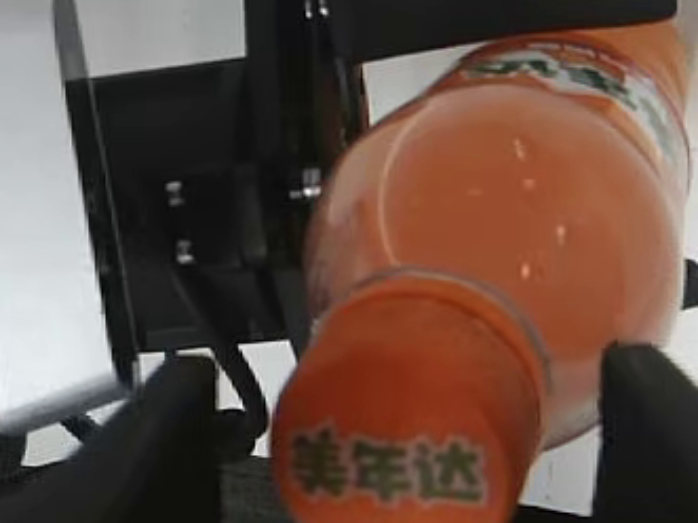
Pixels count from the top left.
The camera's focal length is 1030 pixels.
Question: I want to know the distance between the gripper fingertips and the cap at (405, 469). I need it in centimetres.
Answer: roughly 1.3 cm

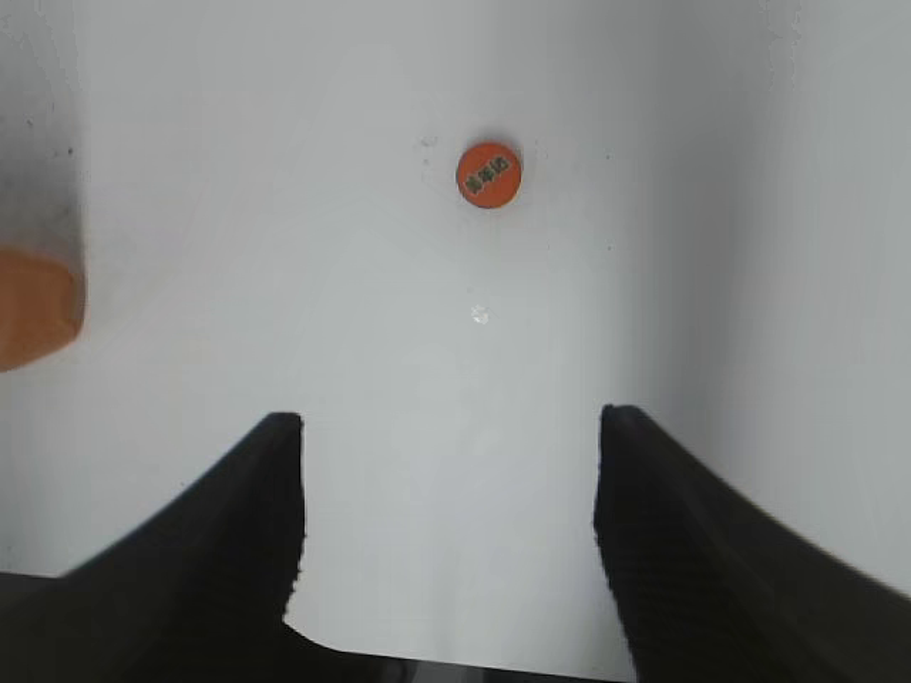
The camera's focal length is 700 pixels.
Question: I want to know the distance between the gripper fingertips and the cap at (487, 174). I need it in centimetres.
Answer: roughly 19.8 cm

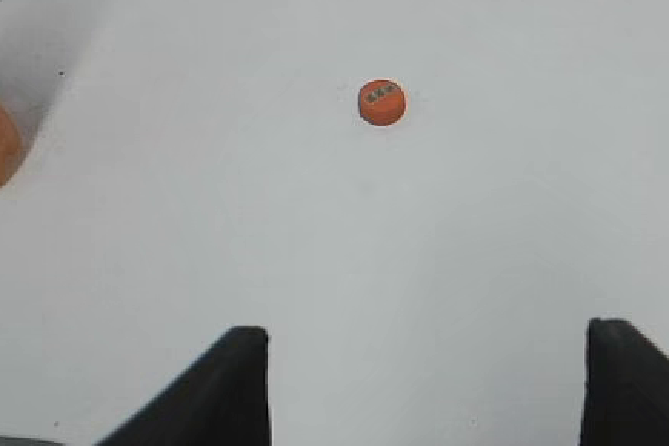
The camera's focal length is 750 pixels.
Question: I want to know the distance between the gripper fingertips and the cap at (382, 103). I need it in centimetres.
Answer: roughly 35.3 cm

